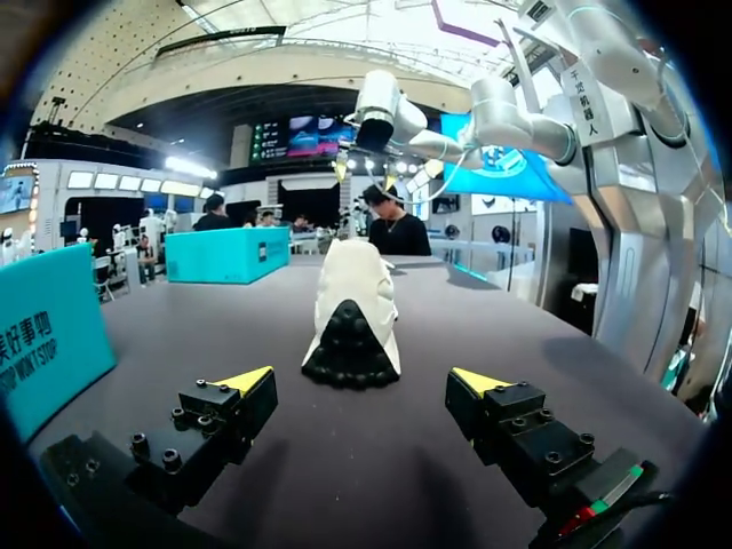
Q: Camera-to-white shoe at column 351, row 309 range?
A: Roughly 0.18 m from the viewpoint.
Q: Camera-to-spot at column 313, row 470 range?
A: Roughly 0.11 m from the viewpoint.
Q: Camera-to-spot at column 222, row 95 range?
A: Roughly 3.69 m from the viewpoint.
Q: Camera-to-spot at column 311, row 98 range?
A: Roughly 4.63 m from the viewpoint.
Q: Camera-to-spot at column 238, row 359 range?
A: Roughly 0.23 m from the viewpoint.
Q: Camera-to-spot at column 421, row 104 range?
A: Roughly 4.60 m from the viewpoint.
